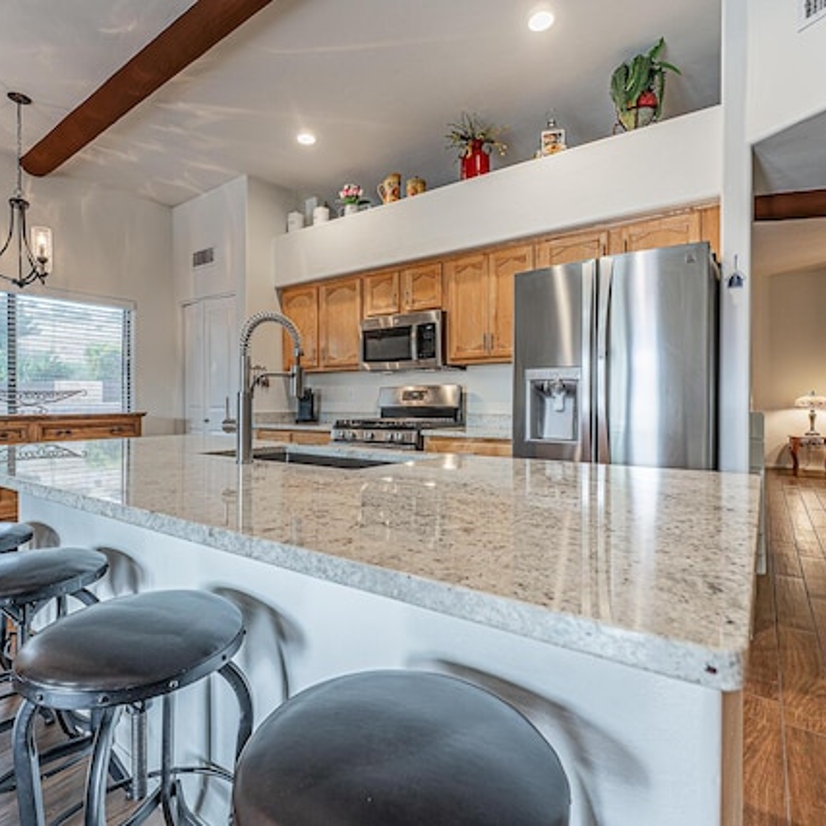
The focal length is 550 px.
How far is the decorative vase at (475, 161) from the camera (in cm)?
374.2
